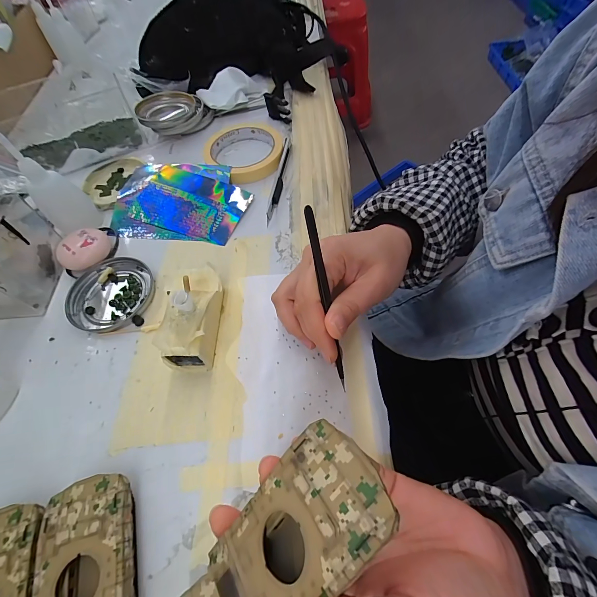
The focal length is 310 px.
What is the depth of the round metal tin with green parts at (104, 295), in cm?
29.3
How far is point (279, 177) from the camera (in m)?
0.351
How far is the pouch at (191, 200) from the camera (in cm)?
34.5
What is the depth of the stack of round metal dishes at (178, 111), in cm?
42.0
